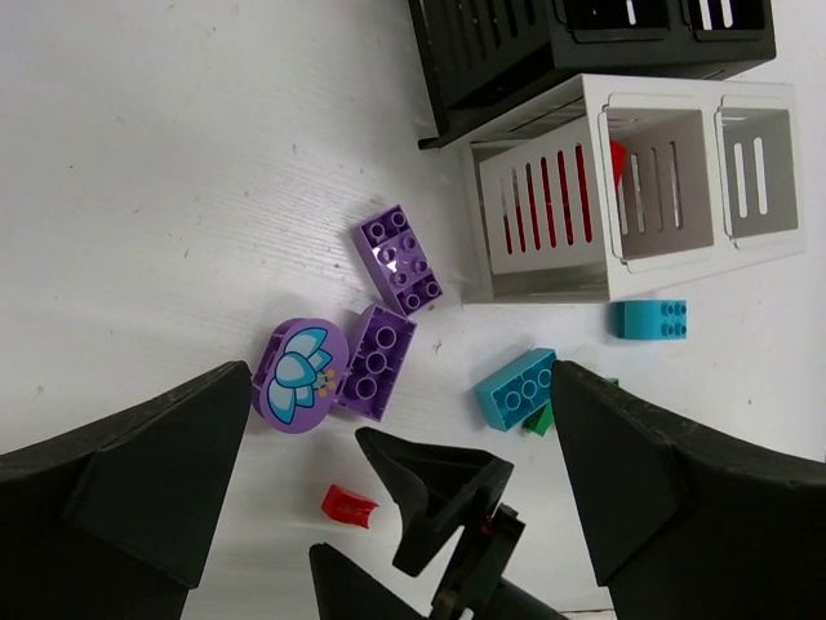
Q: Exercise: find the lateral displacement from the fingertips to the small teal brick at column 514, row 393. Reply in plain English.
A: It comes to 74 millimeters right.
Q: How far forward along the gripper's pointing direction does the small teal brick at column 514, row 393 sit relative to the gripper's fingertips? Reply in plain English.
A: That'd be 98 millimeters.
